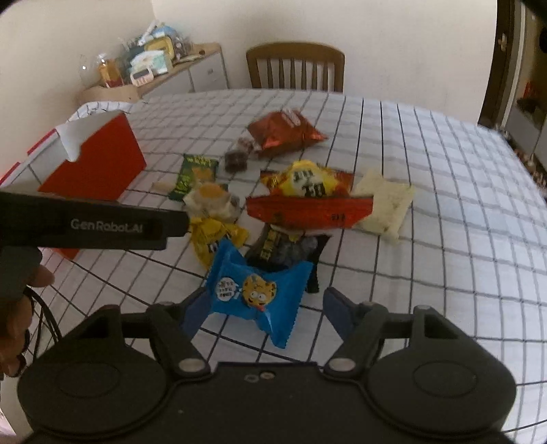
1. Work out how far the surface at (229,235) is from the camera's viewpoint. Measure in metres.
0.242 metres
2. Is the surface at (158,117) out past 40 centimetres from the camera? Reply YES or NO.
YES
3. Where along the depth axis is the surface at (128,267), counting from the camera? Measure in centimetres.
25.5 centimetres
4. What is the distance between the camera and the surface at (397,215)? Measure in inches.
9.3 inches
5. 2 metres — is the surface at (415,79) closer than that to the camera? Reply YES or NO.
YES
